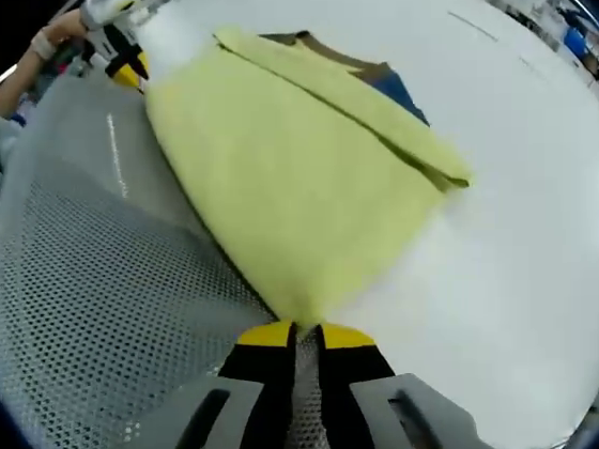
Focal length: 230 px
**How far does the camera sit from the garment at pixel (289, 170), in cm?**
About 15.6 centimetres.

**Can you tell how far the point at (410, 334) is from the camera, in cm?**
About 11.9 centimetres.

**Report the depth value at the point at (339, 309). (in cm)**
About 12.8 centimetres.

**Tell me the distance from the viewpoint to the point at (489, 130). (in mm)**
About 147 millimetres.

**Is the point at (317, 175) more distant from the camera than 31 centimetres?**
No.

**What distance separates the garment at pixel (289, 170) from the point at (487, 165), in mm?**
About 168 millimetres.

